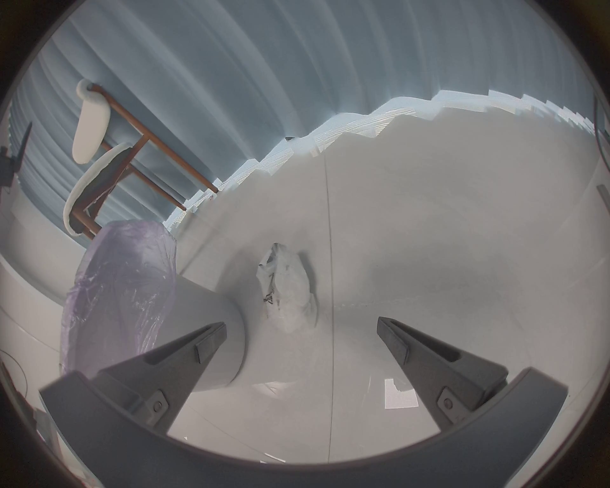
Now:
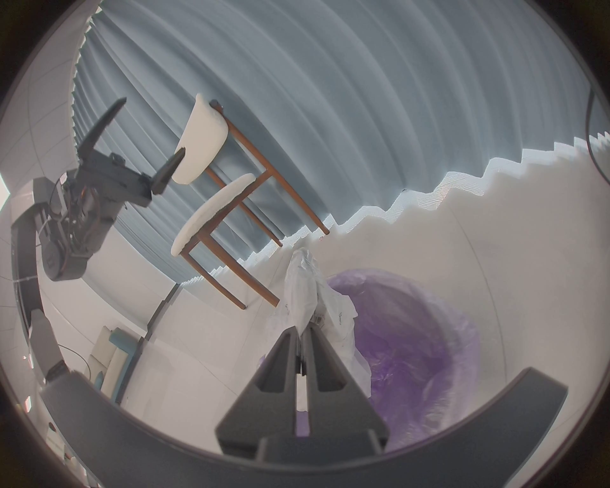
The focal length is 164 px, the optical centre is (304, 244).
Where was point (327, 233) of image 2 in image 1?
[216, 191]
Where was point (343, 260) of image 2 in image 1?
[216, 218]
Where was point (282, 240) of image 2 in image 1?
[184, 204]
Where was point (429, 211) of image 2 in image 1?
[302, 157]
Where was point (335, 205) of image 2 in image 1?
[214, 161]
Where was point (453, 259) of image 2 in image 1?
[301, 207]
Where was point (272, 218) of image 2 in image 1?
[168, 182]
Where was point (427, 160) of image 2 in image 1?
[294, 100]
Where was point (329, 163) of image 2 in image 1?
[202, 118]
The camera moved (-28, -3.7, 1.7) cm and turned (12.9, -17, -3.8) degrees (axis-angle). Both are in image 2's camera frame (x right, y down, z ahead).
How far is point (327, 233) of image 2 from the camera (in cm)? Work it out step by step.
Same point in image 1: (216, 191)
Lens distortion: too large to triangulate
Estimated depth ≈ 77.8 cm
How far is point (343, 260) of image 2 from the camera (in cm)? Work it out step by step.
Same point in image 1: (216, 218)
Lens distortion: too large to triangulate
Estimated depth ≈ 59.4 cm
